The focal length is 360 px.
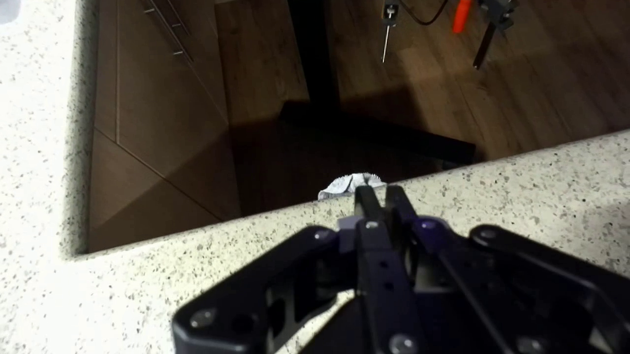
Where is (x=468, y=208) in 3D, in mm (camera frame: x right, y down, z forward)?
(134, 27, 321)

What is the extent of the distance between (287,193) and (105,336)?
92.6cm

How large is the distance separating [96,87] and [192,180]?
1.093 feet

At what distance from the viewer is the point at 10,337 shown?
0.322 metres

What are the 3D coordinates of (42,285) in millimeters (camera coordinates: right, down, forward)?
(-257, 101, 338)

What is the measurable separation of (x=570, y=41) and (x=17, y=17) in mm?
1588

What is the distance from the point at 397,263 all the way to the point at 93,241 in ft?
1.303

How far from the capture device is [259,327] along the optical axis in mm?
86

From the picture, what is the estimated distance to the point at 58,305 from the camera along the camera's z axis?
32.8 centimetres

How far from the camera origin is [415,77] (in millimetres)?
1338

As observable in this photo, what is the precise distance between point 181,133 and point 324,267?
743 millimetres

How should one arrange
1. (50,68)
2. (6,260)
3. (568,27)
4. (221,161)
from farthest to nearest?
(568,27) > (221,161) > (50,68) > (6,260)

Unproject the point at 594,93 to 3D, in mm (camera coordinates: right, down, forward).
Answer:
(940, -287, 1227)

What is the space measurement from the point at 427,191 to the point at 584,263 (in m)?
0.227

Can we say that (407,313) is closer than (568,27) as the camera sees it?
Yes

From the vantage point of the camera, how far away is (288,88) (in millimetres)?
1396

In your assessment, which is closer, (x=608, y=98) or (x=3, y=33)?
(x=3, y=33)

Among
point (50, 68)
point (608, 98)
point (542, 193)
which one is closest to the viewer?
point (542, 193)

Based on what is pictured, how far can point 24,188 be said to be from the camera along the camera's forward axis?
15.02 inches

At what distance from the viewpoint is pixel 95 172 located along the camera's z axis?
433mm

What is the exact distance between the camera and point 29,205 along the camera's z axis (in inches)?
14.68

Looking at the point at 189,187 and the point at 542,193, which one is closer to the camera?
the point at 542,193

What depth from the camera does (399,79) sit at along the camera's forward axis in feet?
4.408
